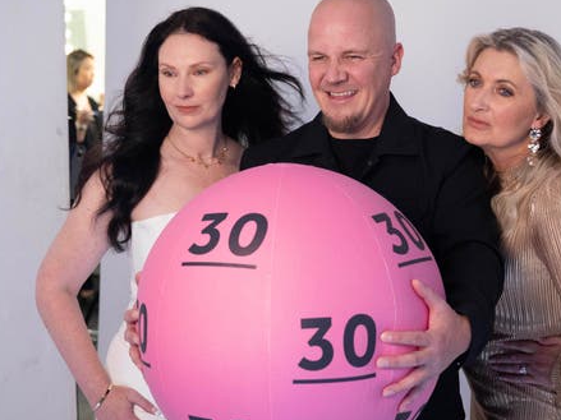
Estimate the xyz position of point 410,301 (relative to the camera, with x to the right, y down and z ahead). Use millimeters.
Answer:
(202, 142, 1225)

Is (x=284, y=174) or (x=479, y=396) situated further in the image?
(x=479, y=396)

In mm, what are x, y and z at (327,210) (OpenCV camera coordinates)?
(74, 0, 1241)

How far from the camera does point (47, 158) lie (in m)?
2.76

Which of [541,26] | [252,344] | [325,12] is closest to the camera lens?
[252,344]

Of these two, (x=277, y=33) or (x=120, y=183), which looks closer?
(x=120, y=183)

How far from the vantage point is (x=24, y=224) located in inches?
107

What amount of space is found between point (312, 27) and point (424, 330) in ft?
2.48

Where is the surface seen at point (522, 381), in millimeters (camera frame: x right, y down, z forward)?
(525, 373, 1714)

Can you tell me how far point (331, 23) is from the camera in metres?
1.67

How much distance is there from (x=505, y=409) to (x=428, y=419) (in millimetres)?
293

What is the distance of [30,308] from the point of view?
2.78 meters

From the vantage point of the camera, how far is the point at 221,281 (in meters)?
1.19

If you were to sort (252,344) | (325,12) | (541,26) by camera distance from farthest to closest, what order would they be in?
(541,26), (325,12), (252,344)

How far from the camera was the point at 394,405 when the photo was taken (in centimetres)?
122

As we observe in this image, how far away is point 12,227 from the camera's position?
268cm

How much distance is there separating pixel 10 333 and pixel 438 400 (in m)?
1.67

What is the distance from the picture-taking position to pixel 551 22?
255 cm

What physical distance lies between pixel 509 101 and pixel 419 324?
2.34ft

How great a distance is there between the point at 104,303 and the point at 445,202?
1.99 m

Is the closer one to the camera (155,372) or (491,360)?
(155,372)

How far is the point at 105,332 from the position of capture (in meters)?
3.25

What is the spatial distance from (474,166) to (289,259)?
664mm
